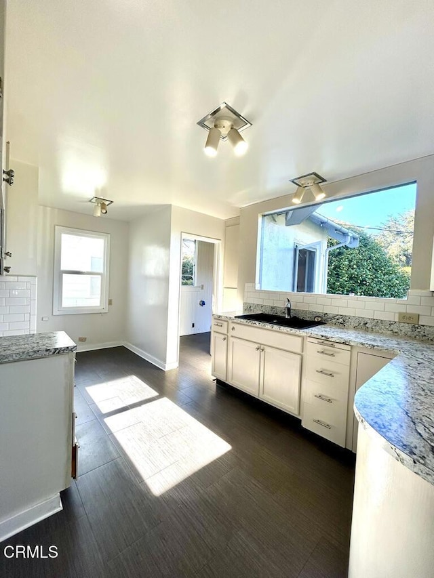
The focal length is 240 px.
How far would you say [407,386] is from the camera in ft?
3.35

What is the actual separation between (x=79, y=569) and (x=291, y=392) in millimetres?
1788

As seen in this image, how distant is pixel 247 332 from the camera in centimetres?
264

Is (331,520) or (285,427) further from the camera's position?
(285,427)

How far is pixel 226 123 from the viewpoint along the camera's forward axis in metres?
1.59

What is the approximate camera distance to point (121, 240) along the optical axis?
4672 millimetres

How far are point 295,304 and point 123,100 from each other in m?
2.43

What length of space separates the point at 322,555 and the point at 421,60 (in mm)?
2440

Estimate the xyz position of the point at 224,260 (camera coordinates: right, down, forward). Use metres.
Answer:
(0.14, -0.49, 4.15)

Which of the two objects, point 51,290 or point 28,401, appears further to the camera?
point 51,290

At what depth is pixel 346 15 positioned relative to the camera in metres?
0.95

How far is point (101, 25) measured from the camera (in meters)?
1.03

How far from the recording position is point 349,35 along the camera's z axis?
103 cm

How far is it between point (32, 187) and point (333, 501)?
11.7ft

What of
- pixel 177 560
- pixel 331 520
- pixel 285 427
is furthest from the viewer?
pixel 285 427

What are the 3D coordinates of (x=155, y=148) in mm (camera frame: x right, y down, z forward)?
(-508, -1161, 1981)

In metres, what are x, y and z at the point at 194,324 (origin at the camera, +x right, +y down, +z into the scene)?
(-0.56, 0.87, 5.93)

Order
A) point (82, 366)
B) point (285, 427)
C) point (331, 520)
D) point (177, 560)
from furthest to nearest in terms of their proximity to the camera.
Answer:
point (82, 366) > point (285, 427) > point (331, 520) > point (177, 560)

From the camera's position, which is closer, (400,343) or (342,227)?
(400,343)

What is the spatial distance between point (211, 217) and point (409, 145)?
2.65 meters

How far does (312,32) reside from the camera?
1.02 metres

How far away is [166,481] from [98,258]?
3.87m

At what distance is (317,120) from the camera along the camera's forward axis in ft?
5.14
